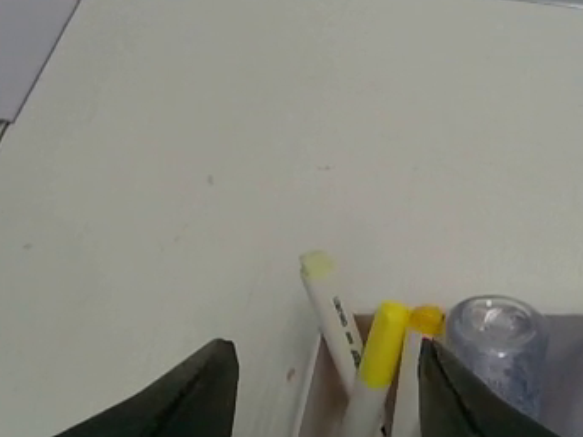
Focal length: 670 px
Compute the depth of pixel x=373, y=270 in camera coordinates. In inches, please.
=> 13.1
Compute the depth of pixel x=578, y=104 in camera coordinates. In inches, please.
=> 14.2
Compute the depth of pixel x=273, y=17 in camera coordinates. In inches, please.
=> 16.7
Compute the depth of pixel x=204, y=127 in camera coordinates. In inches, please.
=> 15.5
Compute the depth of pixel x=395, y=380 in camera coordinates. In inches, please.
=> 9.2
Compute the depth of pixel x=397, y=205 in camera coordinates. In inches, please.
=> 13.7
